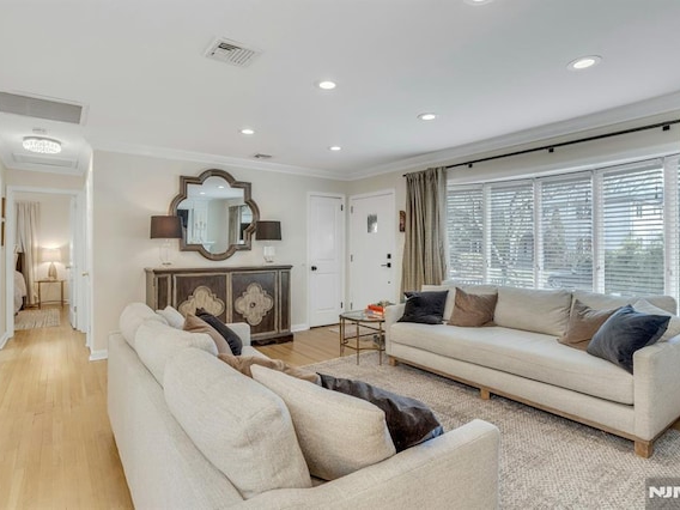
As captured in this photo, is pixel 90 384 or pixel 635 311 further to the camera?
pixel 90 384

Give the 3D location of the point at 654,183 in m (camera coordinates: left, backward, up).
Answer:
(-2.65, -3.36, 0.60)

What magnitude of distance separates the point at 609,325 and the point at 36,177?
22.1ft

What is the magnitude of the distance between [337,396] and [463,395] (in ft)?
7.98

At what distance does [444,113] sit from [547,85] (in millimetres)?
828

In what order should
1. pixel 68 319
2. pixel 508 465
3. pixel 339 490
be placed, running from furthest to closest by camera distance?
pixel 68 319
pixel 508 465
pixel 339 490

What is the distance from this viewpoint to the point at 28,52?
236 centimetres

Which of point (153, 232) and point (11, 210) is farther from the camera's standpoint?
point (11, 210)

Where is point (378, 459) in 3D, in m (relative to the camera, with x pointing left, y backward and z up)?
(-0.11, -1.12, -0.57)

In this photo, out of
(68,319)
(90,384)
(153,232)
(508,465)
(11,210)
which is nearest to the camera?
(508,465)

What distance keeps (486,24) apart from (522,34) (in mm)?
253

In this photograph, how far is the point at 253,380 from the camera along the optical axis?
1.27 meters

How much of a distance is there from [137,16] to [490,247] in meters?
3.95

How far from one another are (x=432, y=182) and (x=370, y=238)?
1.46m

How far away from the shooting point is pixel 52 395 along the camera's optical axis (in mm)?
3272

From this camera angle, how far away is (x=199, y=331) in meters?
2.19

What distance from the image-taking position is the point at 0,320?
4.82 metres

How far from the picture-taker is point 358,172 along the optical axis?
6130 millimetres

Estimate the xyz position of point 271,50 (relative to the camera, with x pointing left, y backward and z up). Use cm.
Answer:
(41, -234, 120)

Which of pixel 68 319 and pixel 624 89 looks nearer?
pixel 624 89

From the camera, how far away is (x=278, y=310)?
5.14 meters

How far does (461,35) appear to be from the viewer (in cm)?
220

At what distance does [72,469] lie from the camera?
220 centimetres
